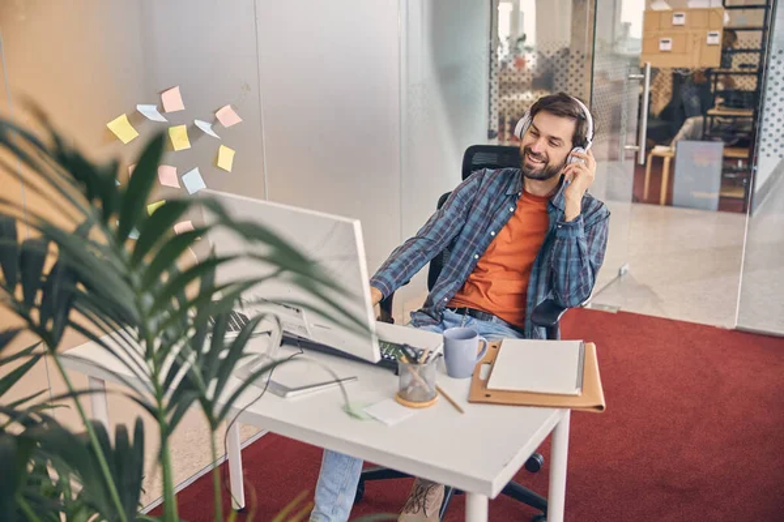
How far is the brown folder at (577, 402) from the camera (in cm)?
174.4
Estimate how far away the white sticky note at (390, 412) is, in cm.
170.8
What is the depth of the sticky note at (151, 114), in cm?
247.5
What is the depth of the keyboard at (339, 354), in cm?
200.2
